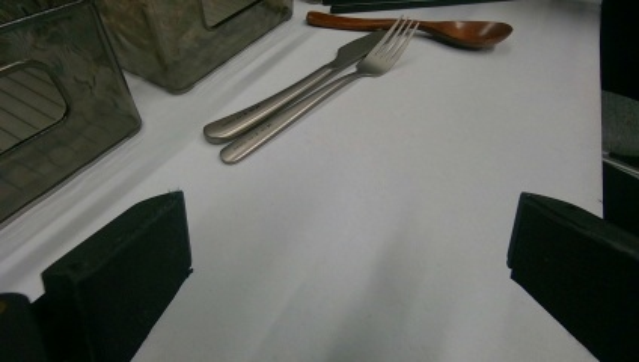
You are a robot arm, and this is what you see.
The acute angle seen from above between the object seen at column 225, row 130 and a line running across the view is 50°.
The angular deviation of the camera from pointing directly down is 38°.
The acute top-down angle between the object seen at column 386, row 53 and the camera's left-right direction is 52°.
